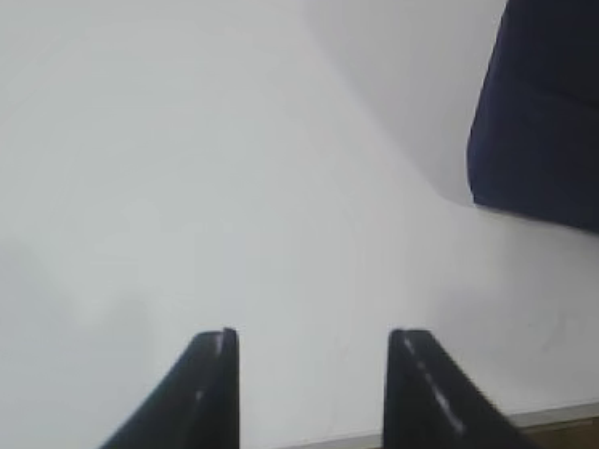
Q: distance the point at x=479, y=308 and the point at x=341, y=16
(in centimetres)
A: 22.2 centimetres
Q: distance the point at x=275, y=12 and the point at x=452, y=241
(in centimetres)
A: 20.6 centimetres
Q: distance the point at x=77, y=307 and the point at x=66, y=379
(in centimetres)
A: 3.7 centimetres
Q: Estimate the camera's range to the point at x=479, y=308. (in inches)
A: 14.8 inches
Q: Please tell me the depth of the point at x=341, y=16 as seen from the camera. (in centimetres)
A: 50.3 centimetres
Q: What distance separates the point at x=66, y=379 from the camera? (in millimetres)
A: 369 millimetres
